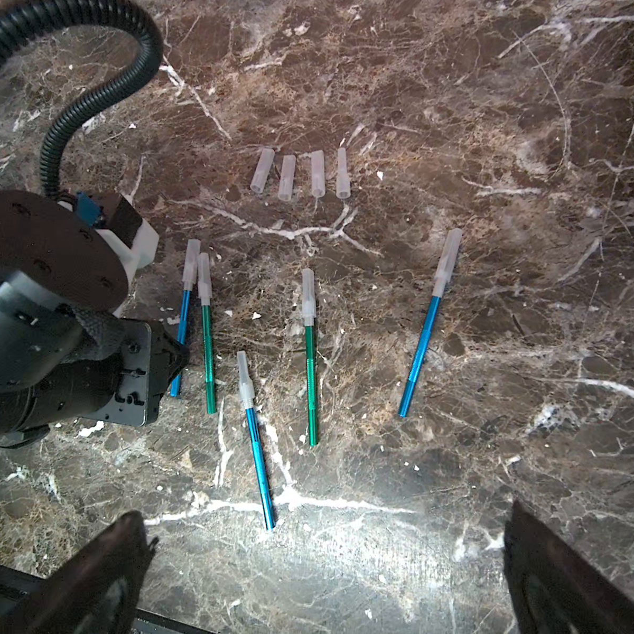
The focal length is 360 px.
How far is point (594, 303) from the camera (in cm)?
26.5
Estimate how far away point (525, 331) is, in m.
0.274
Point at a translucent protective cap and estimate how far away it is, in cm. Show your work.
Position in the image: (445, 271)
Edges: (436, 296), (458, 228)
Apparent size = √((458 − 436)² + (296 − 228)²) = 71 px
Actual size ≈ 5.4 cm
Depth = focal length × actual size ÷ apparent size = 360 × 5.4 ÷ 71 = 27.4 cm
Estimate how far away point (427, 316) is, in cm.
28.6
